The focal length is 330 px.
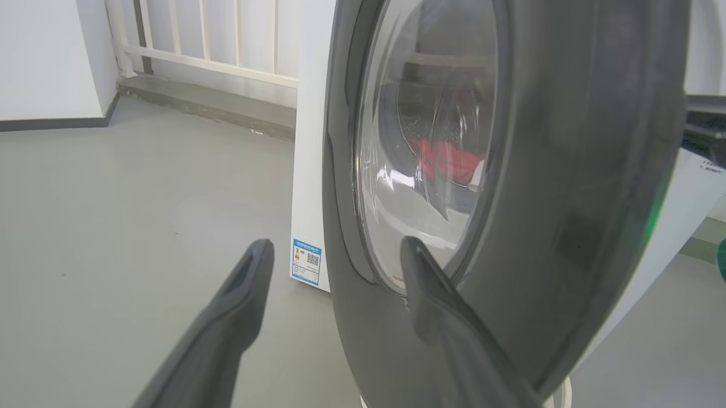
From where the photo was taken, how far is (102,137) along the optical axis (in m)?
1.266

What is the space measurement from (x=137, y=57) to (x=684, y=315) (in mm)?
2257

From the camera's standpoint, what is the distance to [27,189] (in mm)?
911

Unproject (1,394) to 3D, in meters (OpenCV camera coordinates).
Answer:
(-0.589, 0.311, 0.441)

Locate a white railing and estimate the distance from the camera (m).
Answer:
(202, 19), 1.293 m

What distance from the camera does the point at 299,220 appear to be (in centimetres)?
65.4

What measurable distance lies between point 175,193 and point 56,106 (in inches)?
27.82

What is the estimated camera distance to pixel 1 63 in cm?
102.4

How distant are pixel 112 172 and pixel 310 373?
0.997 m

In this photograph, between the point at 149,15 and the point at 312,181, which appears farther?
the point at 149,15

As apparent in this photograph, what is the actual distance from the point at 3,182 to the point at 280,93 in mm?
1055

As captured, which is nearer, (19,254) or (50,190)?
(19,254)

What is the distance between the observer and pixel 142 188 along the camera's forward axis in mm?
997

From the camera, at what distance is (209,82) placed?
1.528 metres

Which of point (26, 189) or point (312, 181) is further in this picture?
point (26, 189)

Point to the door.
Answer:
(578,162)

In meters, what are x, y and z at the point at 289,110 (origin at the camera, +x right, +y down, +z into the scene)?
(-0.334, -0.427, 1.483)

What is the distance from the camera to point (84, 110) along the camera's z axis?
119.9 centimetres

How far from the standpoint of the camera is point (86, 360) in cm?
52.0
